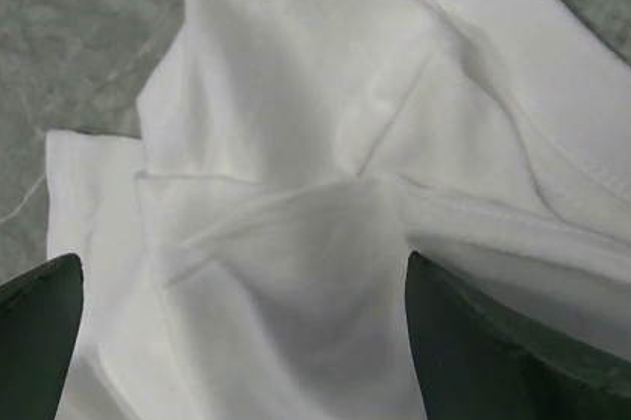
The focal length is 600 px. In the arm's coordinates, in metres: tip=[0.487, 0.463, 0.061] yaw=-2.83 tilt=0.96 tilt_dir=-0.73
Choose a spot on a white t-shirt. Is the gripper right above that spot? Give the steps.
White t-shirt: pixel (342, 137)
Going straight down, the gripper lands at: (284, 256)
Error right in the picture ≈ 0.013 m
Error up in the picture ≈ 0.033 m
Picture right, in the arm's axes = (cos(yaw), sin(yaw)) = (cos(-2.83), sin(-2.83)) = (-0.952, -0.307)
Picture up, in the arm's axes = (-sin(yaw), cos(yaw)) = (0.307, -0.952)
Move = error right · picture right + error up · picture up = 0.013 · (-0.952, -0.307) + 0.033 · (0.307, -0.952) = (-0.002, -0.035) m
Target = tip + move = (0.487, 0.463) + (-0.002, -0.035) = (0.485, 0.428) m
Distance to move = √((-0.002)² + (-0.035)²) = 0.035 m
Lined up (within 0.02 m)? 0.035 ≥ 0.02, so no
